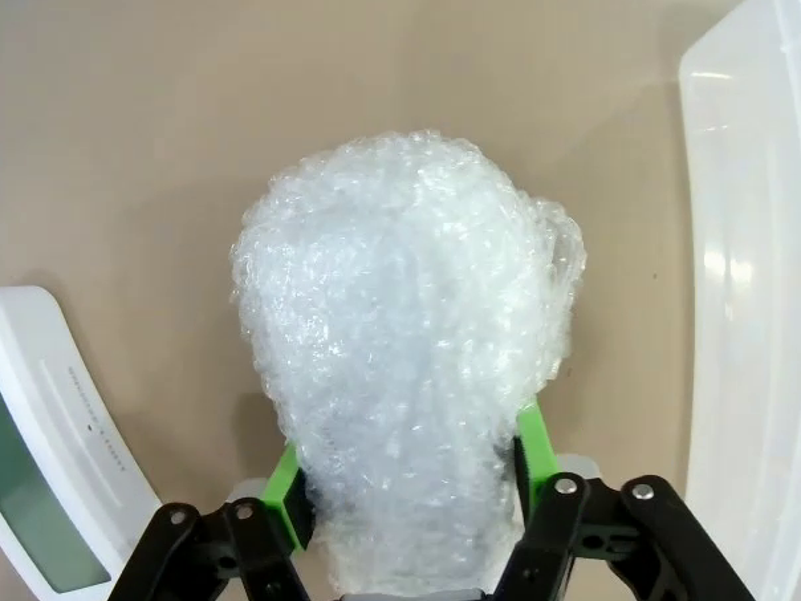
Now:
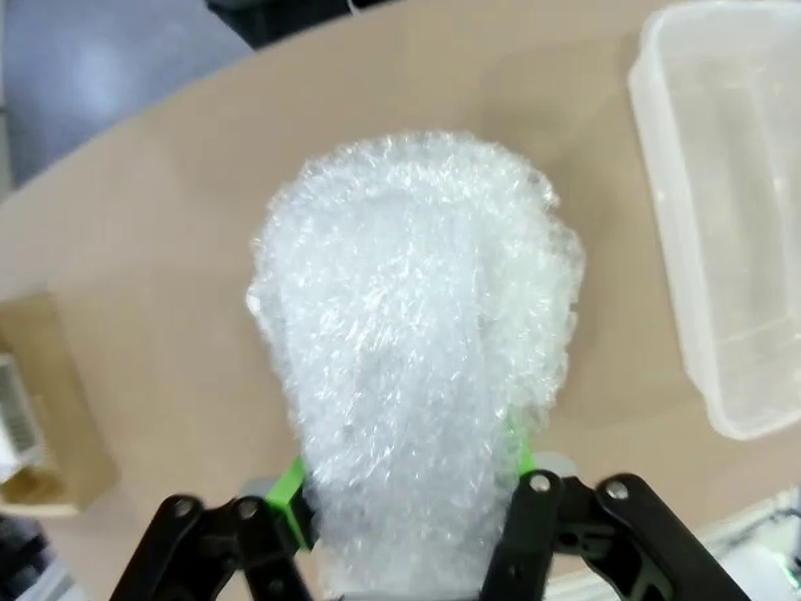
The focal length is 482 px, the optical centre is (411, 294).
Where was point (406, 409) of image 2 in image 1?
moved
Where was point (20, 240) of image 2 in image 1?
out of view
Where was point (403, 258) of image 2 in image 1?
moved
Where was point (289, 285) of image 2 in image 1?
moved
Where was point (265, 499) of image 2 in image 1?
on the gripper
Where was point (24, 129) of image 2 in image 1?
out of view
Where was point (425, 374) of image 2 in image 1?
moved
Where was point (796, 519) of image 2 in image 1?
out of view
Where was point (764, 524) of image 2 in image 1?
out of view
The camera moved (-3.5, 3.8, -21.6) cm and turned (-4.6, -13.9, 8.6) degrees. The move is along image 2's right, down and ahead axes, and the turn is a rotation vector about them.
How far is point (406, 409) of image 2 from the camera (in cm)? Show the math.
Match in image 1: it moved, so can't triangulate
Depth by eye: about 10.5 cm
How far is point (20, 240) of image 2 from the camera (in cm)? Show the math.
Match in image 1: out of view, so can't triangulate
Depth by eye: about 44.7 cm
